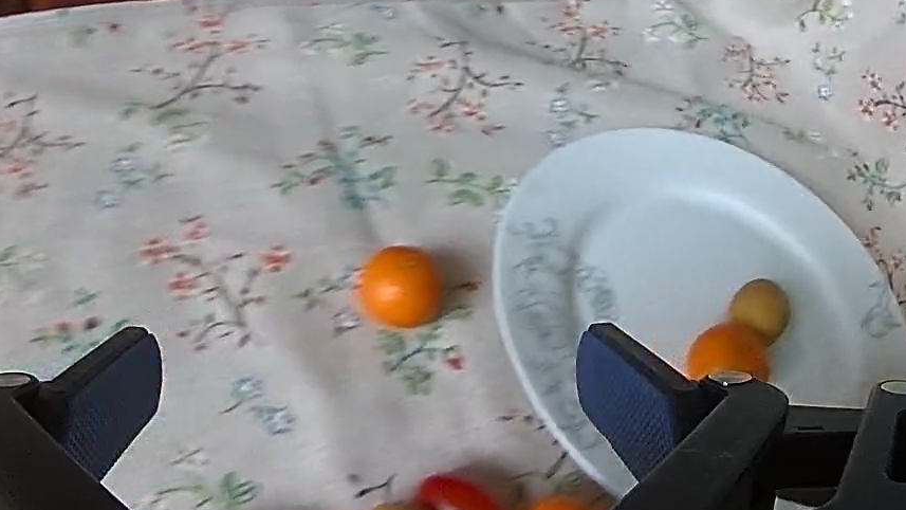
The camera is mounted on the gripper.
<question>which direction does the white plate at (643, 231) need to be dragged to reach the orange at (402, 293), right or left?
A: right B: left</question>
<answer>B</answer>
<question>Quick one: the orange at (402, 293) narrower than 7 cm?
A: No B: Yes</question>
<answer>B</answer>
